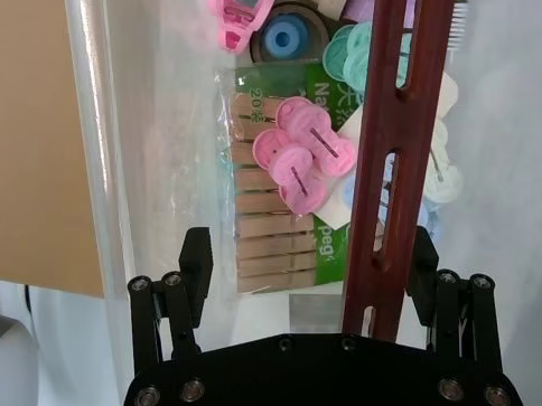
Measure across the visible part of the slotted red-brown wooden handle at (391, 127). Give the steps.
Physical size ≈ 1.9 cm
Opposite edges: (362, 123), (431, 134)
Size in pixels = √((431 − 362)² + (134 − 123)²) = 70 px
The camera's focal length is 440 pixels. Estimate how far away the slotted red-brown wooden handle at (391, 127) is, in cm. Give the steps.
Depth = focal length × physical size ÷ size in pixels = 440 × 1.9 ÷ 70 = 11.9 cm
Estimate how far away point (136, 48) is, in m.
0.283
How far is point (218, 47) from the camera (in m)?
0.263
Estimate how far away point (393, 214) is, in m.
0.130
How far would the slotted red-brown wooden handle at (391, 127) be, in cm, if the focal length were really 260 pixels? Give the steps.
Depth = focal length × physical size ÷ size in pixels = 260 × 1.9 ÷ 70 = 7.1 cm
